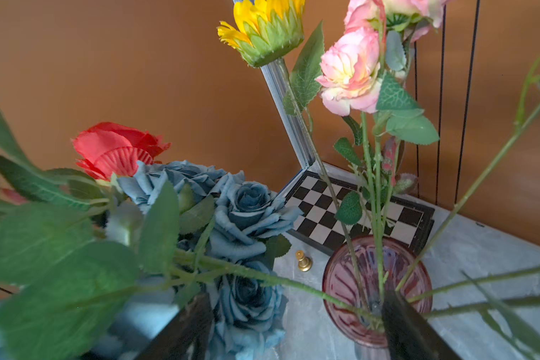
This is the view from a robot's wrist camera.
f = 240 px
The gripper is, relative to the textured vase at 338,285 in this image, on the left.
the textured vase at 338,285 is the destination; in depth from the camera, the chessboard at 317,228 goes closer
As viewed by the camera, the gripper fingers sit, relative to the chessboard at 317,228, on the left.
